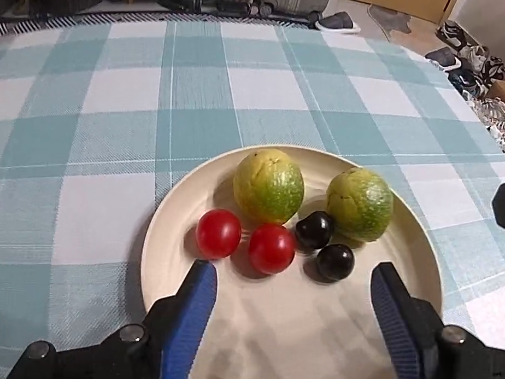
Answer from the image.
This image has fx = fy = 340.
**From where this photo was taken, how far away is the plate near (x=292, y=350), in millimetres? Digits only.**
215

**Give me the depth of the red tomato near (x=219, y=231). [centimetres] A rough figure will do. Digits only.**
23

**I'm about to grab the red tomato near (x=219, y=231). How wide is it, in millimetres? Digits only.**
32

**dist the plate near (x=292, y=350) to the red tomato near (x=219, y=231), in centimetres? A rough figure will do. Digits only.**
10

